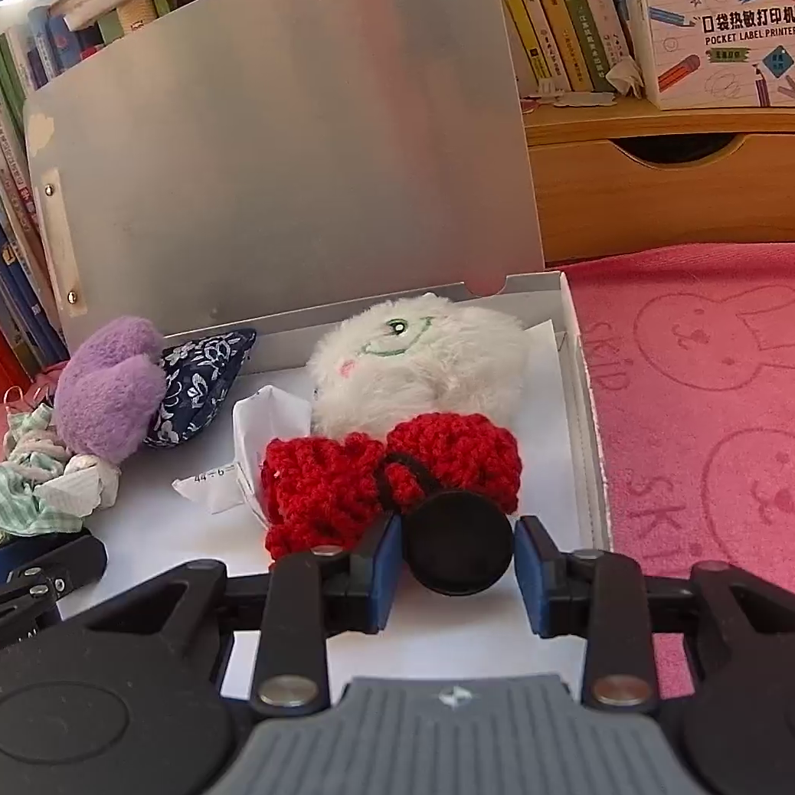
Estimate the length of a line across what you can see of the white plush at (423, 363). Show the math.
Actual size ≈ 8.6 cm
Opposite edges: (312, 375), (525, 354)
Apparent size = √((525 − 312)² + (375 − 354)²) = 214 px
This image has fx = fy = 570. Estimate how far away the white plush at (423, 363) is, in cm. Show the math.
Depth = focal length × actual size ÷ apparent size = 570 × 8.6 ÷ 214 = 22.9 cm
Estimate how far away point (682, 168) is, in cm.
27.8
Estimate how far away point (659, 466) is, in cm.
20.8
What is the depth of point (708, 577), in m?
0.08
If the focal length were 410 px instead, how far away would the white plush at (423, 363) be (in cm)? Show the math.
Depth = focal length × actual size ÷ apparent size = 410 × 8.6 ÷ 214 = 16.5 cm
